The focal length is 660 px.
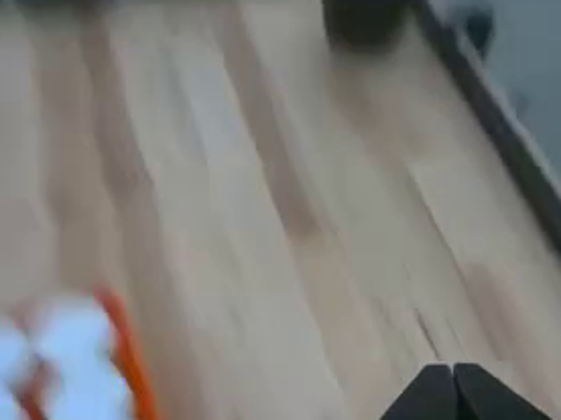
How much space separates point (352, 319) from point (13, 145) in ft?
1.066

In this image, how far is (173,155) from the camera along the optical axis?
60.4cm

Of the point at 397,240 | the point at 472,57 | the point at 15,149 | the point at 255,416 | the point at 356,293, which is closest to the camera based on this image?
the point at 255,416

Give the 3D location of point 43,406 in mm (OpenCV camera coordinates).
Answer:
(-129, 110, 380)

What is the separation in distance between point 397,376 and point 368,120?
27.2 cm

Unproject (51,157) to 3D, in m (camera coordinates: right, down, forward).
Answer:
(-0.187, -0.042, 0.597)

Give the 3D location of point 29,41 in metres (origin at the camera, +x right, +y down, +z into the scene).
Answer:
(-0.234, -0.158, 0.692)

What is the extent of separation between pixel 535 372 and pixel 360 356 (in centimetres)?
13.5

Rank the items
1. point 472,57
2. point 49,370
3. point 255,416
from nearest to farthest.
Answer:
point 49,370 → point 255,416 → point 472,57

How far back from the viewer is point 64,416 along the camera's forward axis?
374 mm

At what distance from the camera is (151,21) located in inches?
28.53

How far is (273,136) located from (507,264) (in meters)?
0.243

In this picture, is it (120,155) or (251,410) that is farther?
(120,155)

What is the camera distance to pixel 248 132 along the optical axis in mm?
626

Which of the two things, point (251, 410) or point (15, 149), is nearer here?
point (251, 410)

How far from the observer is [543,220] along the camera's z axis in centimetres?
56.4

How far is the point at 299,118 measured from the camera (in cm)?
64.1

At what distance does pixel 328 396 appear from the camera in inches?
18.02

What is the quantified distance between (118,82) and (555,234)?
42.6 centimetres

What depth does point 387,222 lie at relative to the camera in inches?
22.16

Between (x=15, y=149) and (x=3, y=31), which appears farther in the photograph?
(x=3, y=31)

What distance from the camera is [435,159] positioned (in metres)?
0.614

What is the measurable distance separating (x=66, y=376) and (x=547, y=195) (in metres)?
0.415
